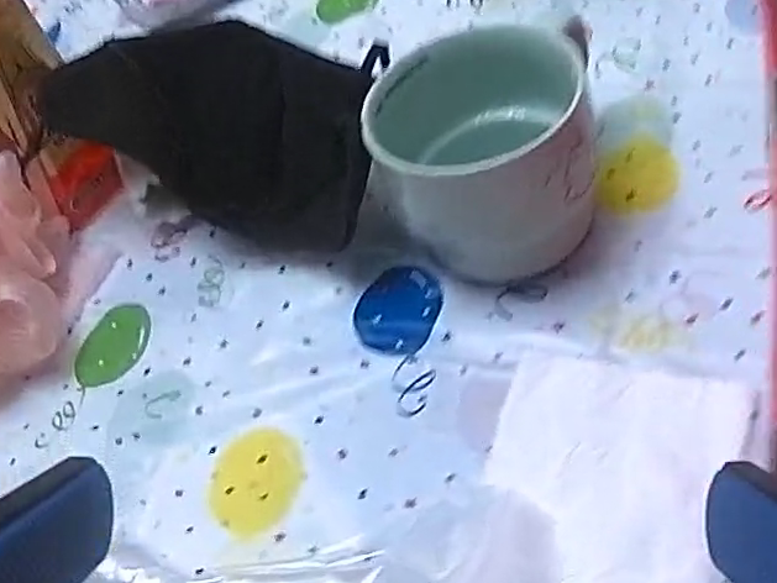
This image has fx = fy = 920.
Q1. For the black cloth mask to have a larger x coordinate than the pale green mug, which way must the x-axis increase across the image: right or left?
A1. left

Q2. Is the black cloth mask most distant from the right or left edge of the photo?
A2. right

